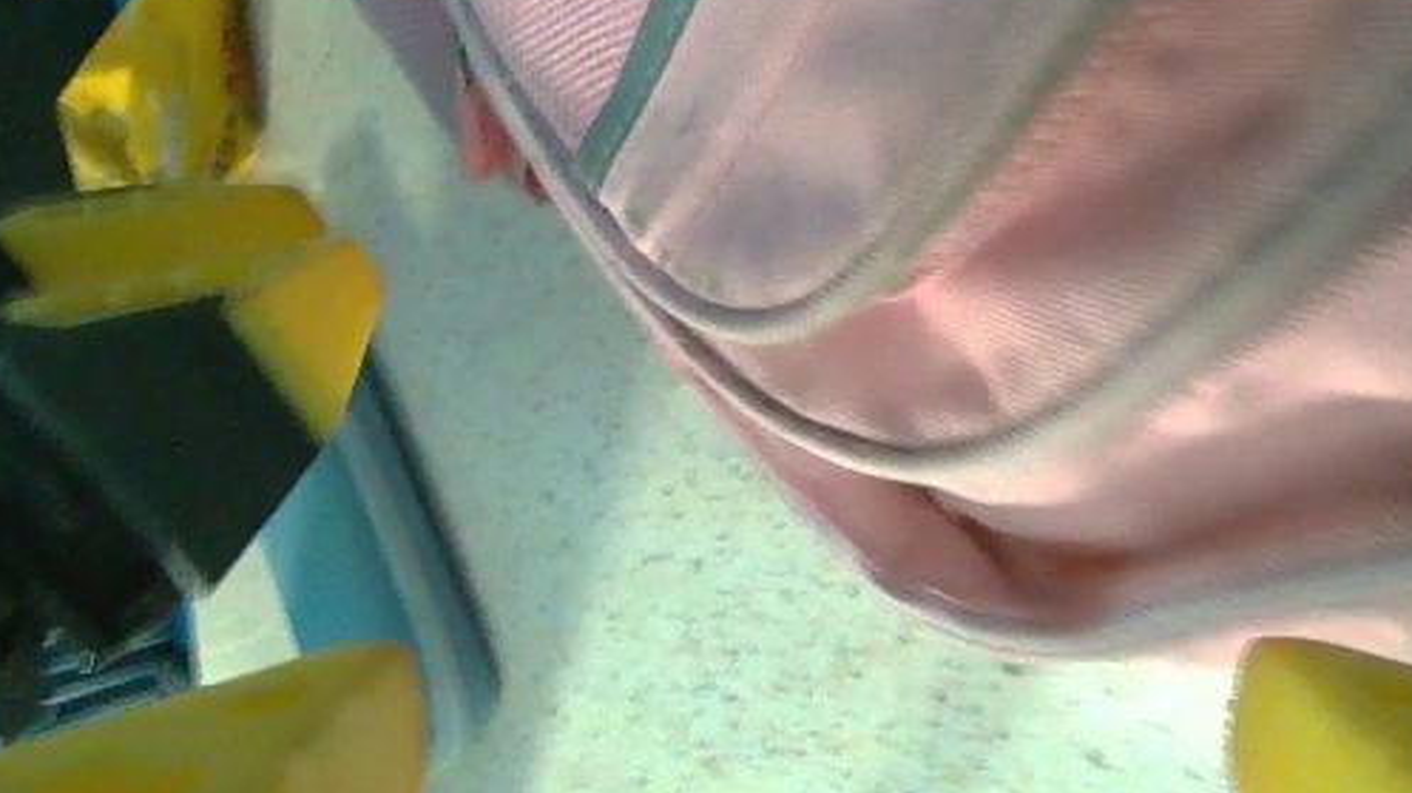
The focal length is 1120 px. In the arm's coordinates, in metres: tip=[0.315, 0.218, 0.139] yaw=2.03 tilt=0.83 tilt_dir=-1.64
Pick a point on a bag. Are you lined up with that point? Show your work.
Bag: pixel (1120, 49)
Where the gripper would land if lowered straight down: (1207, 515)
Gap right in the picture: about -0.002 m
Gap up in the picture: about 0.058 m
Picture right, in the arm's axes = (cos(yaw), sin(yaw)) = (cos(2.03), sin(2.03)) = (-0.443, 0.896)
Picture up, in the arm's axes = (-sin(yaw), cos(yaw)) = (-0.896, -0.443)
Move = gap right * picture right + gap up * picture up = -0.002 * (-0.443, 0.896) + 0.058 * (-0.896, -0.443) = (-0.051, -0.027) m
Goal = tip + move = (0.315, 0.218) + (-0.051, -0.027) = (0.264, 0.191) m
Distance to move = sqrt((-0.051)^2 + (-0.027)^2) = 0.058 m
Lined up (within 0.02 m)? 0.058 >= 0.02, so no
